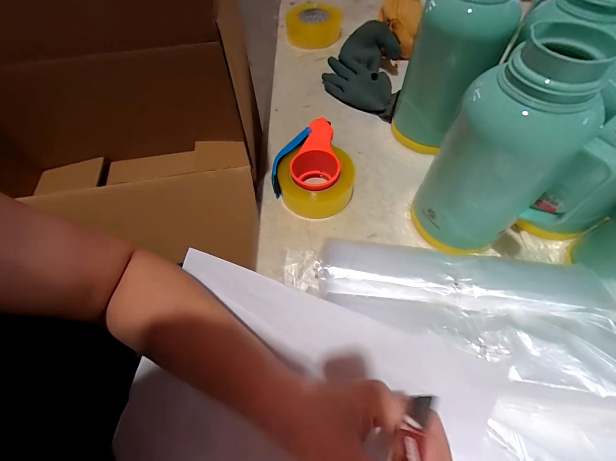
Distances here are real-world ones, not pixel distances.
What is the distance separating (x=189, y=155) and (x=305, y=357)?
2.804 ft

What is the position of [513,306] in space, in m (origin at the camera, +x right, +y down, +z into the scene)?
(0.225, 0.084, 0.328)

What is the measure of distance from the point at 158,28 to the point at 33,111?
1.818 feet

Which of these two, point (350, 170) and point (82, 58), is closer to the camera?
point (350, 170)

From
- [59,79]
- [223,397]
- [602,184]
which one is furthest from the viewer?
[59,79]

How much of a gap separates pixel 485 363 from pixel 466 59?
0.412 m

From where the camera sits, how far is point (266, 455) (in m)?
0.285

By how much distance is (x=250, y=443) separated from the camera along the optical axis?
291 mm

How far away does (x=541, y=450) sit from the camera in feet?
0.874

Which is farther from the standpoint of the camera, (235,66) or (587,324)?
(235,66)

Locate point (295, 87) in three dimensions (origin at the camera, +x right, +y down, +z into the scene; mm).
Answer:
(-28, -328, 689)

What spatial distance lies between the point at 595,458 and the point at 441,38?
1.687ft

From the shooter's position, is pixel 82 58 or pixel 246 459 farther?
pixel 82 58

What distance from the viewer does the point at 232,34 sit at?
0.628 meters

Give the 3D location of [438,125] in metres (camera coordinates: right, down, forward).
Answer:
(0.222, -0.178, 0.510)

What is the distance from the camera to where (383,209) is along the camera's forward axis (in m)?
0.491

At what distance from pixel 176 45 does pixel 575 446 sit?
905 mm

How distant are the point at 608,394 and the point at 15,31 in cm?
135.8

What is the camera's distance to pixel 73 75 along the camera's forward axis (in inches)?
32.10

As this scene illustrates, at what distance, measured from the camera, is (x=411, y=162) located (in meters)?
0.530

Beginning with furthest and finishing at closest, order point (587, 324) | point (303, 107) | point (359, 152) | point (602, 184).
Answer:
1. point (303, 107)
2. point (359, 152)
3. point (602, 184)
4. point (587, 324)

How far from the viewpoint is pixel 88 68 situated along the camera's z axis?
31.58 inches

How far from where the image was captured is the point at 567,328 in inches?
11.95
